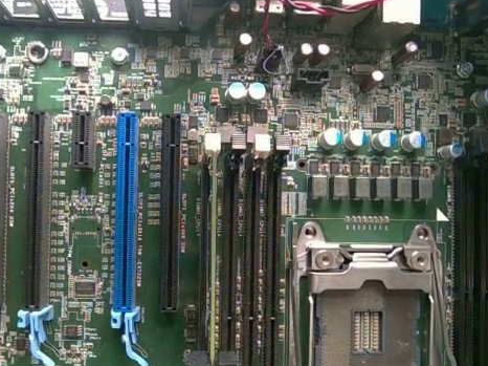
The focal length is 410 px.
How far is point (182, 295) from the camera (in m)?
0.198
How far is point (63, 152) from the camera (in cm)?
19.7
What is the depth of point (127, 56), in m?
0.198
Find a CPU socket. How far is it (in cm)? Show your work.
Pixel: (371, 319)
Opposite edges: (289, 327), (447, 330)
Apparent size = √((447 - 289)² + (330 - 327)²) = 158 px
Real size ≈ 7.7 cm
Distance from the camera = focal length · real size / apparent size = 410 · 7.7 / 158 = 20.0 cm
